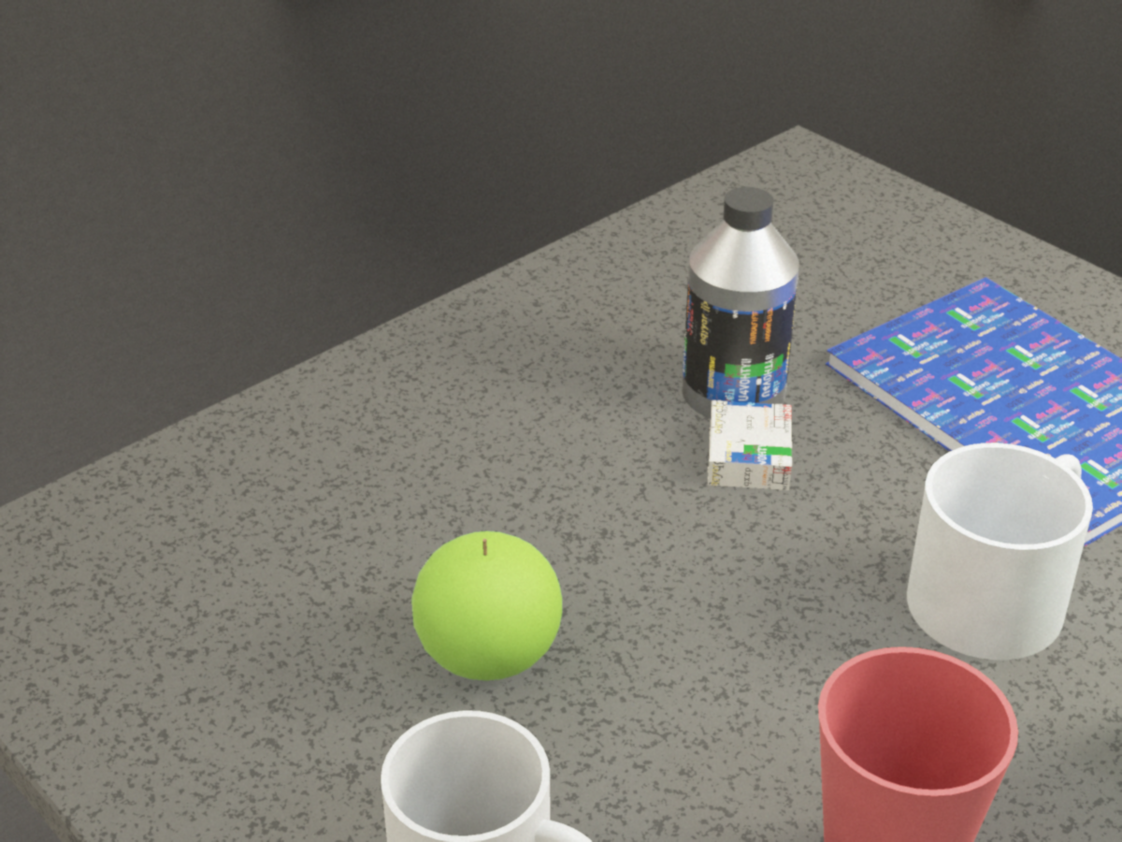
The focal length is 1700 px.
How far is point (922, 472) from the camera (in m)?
1.057
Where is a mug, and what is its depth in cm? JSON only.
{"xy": [991, 577], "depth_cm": 89.6}
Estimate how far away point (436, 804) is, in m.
0.804
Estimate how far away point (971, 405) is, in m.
1.092
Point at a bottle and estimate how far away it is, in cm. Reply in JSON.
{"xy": [740, 308], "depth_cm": 104.2}
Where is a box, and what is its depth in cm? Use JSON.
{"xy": [750, 445], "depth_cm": 104.5}
